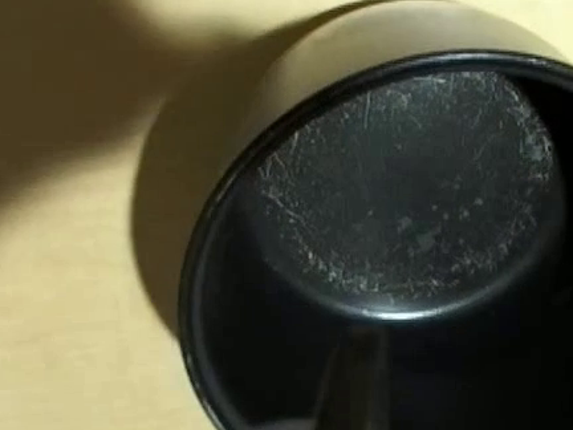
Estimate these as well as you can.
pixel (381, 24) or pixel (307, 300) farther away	pixel (307, 300)
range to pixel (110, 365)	62cm
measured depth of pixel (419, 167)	56cm
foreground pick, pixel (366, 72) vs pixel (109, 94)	pixel (366, 72)
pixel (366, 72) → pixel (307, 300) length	23cm
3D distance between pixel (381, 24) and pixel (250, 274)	17cm
